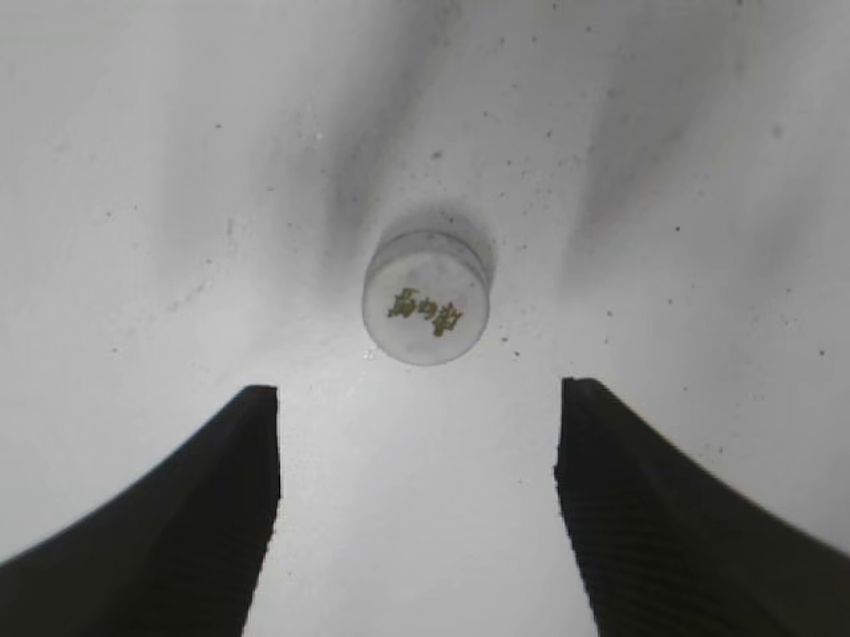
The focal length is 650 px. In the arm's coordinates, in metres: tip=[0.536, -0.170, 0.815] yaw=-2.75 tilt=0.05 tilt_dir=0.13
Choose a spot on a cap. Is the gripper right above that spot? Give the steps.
Cap: pixel (426, 305)
Going straight down, the gripper lands at: (426, 342)
Gap right in the image ≈ 0.001 m
Gap up in the image ≈ 0.009 m
Image right, in the arm's axes = (cos(yaw), sin(yaw)) = (cos(-2.75), sin(-2.75)) = (-0.924, -0.382)
Image up, in the arm's axes = (-sin(yaw), cos(yaw)) = (0.382, -0.924)
Move = gap right * image right + gap up * image up = 0.001 * (-0.924, -0.382) + 0.009 * (0.382, -0.924) = (0.003, -0.009) m
New position = tip + move = (0.536, -0.170) + (0.003, -0.009) = (0.539, -0.179) m
Length of the move = sqrt(0.003^2 + (-0.009)^2) = 0.009 m
Lined up (within 0.02 m)? 0.009 < 0.02, so yes
